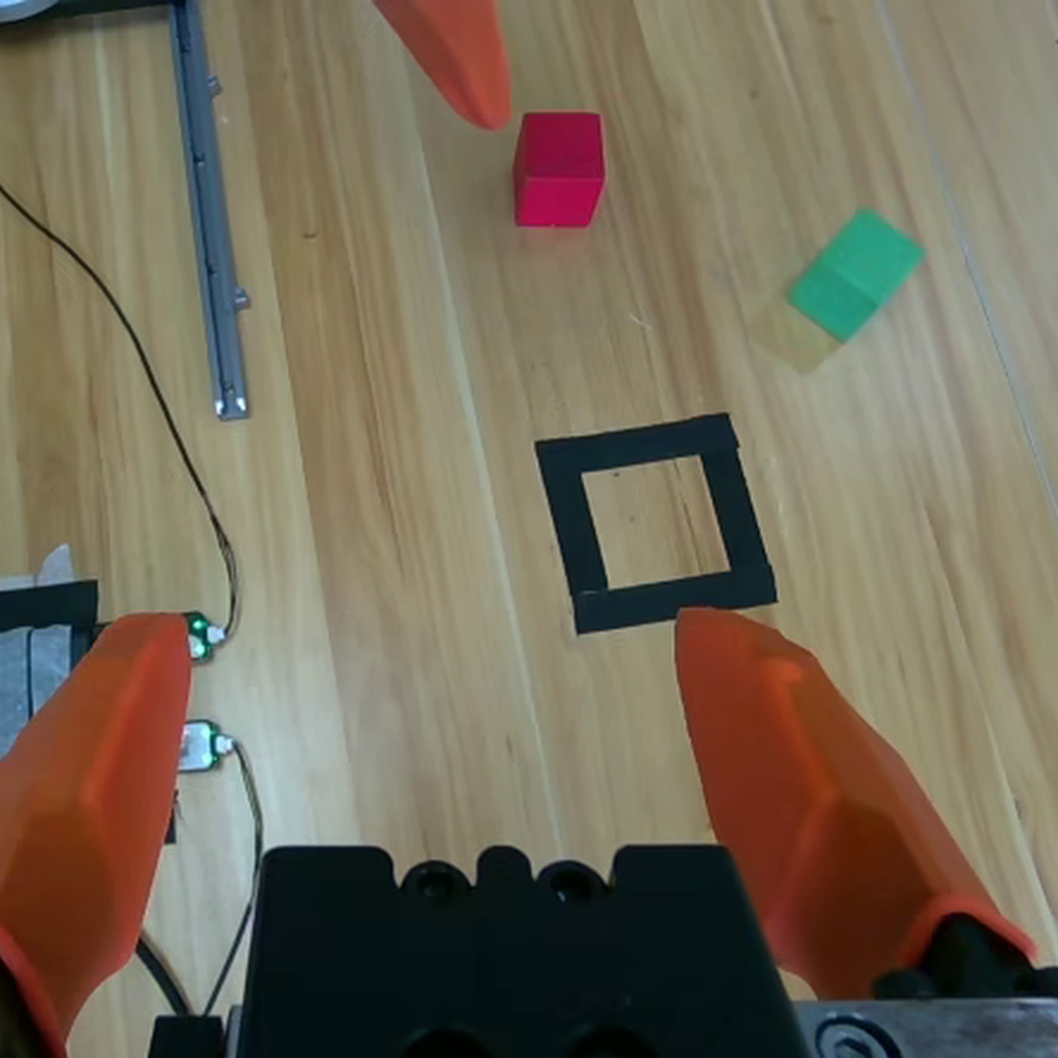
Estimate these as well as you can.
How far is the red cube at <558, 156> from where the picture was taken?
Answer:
From where the picture was taken, the red cube at <558, 156> is about 47.1 cm away.
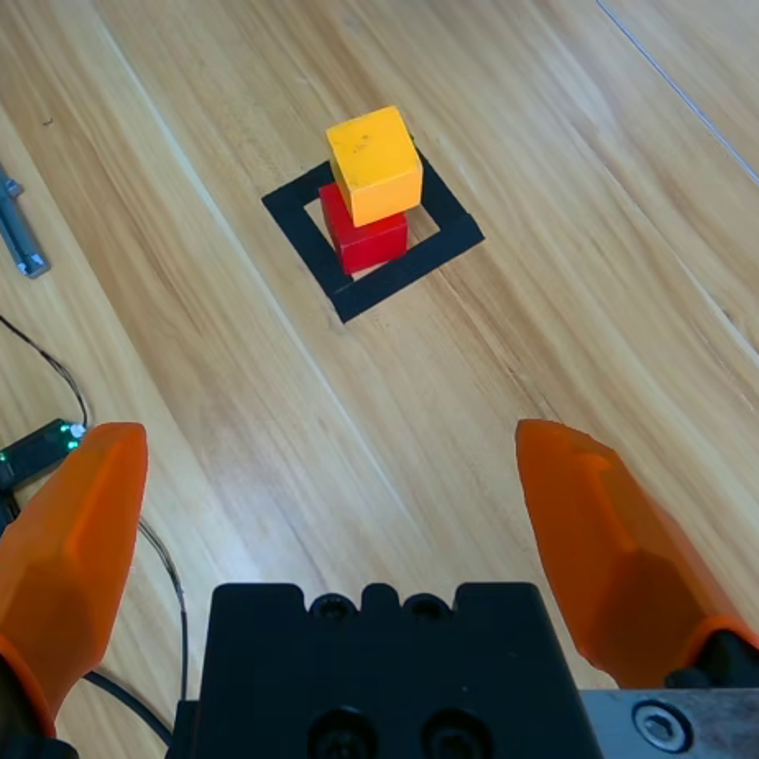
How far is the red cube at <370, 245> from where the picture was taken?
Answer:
From where the picture was taken, the red cube at <370, 245> is about 37.3 cm away.
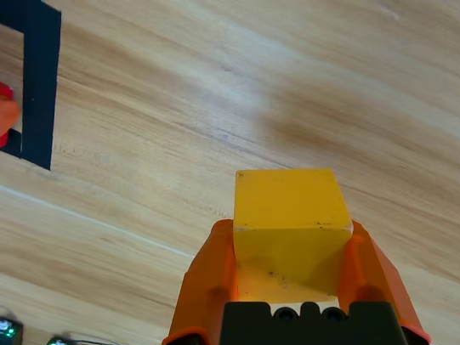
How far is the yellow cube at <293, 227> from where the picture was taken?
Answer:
From where the picture was taken, the yellow cube at <293, 227> is about 11.7 cm away.
